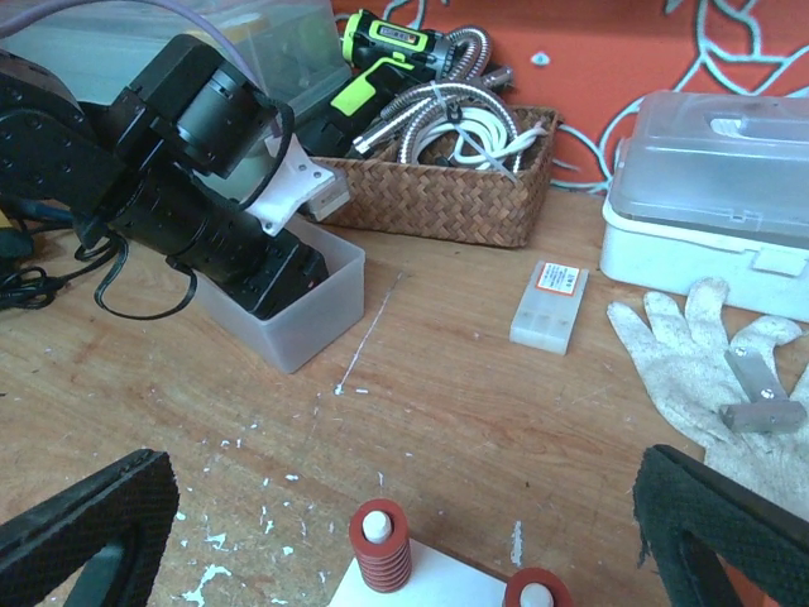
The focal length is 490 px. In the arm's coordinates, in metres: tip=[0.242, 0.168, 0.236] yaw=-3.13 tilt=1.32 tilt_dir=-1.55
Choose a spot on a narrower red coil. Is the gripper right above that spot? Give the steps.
Narrower red coil: pixel (386, 565)
Going straight down, the gripper lands: below the image
Error right in the image: about -0.020 m
Error up in the image: about 0.045 m
Image right, in the arm's axes = (cos(yaw), sin(yaw)) = (cos(-3.13), sin(-3.13)) = (-1.000, -0.012)
Image up, in the arm's axes = (-sin(yaw), cos(yaw)) = (0.012, -1.000)
Move = error right * image right + error up * image up = -0.020 * (-1.000, -0.012) + 0.045 * (0.012, -1.000) = (0.021, -0.045) m
Target = tip + move = (0.242, 0.168) + (0.021, -0.045) = (0.263, 0.123) m
Distance to move = sqrt(0.021^2 + (-0.045)^2) = 0.050 m
Lined up (within 0.02 m)? 0.050 >= 0.02, so no
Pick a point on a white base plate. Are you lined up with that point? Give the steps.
White base plate: pixel (443, 582)
Going straight down, the gripper lands: below the image
Error right in the image: about 0.008 m
Error up in the image: about 0.051 m
Image right, in the arm's axes = (cos(yaw), sin(yaw)) = (cos(-3.13), sin(-3.13)) = (-1.000, -0.012)
Image up, in the arm's axes = (-sin(yaw), cos(yaw)) = (0.012, -1.000)
Move = error right * image right + error up * image up = 0.008 * (-1.000, -0.012) + 0.051 * (0.012, -1.000) = (-0.007, -0.051) m
Target = tip + move = (0.242, 0.168) + (-0.007, -0.051) = (0.235, 0.117) m
Distance to move = sqrt((-0.007)^2 + (-0.051)^2) = 0.051 m
Lined up (within 0.02 m)? 0.051 >= 0.02, so no
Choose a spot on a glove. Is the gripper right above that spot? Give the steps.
Glove: pixel (678, 354)
Going straight down, the gripper lands: below the image
Error right in the image: about 0.204 m
Error up in the image: about 0.218 m
Image right, in the arm's axes = (cos(yaw), sin(yaw)) = (cos(-3.13), sin(-3.13)) = (-1.000, -0.012)
Image up, in the arm's axes = (-sin(yaw), cos(yaw)) = (0.012, -1.000)
Move = error right * image right + error up * image up = 0.204 * (-1.000, -0.012) + 0.218 * (0.012, -1.000) = (-0.201, -0.220) m
Target = tip + move = (0.242, 0.168) + (-0.201, -0.220) = (0.041, -0.052) m
Distance to move = sqrt((-0.201)^2 + (-0.220)^2) = 0.298 m
Lined up (within 0.02 m)? 0.298 >= 0.02, so no
